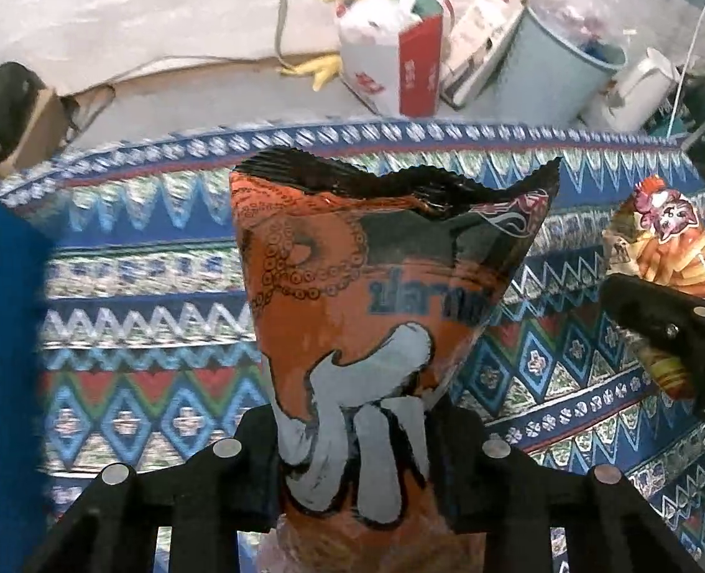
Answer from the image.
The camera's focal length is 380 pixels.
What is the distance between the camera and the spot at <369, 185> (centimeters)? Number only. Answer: 9.9
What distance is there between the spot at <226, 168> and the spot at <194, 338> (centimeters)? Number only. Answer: 10.5
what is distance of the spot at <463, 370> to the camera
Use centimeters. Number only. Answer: 22.1
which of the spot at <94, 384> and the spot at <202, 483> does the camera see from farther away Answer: spot at <94, 384>
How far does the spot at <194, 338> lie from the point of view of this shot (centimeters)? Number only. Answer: 19.9
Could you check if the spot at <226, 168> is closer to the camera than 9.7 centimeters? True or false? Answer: False
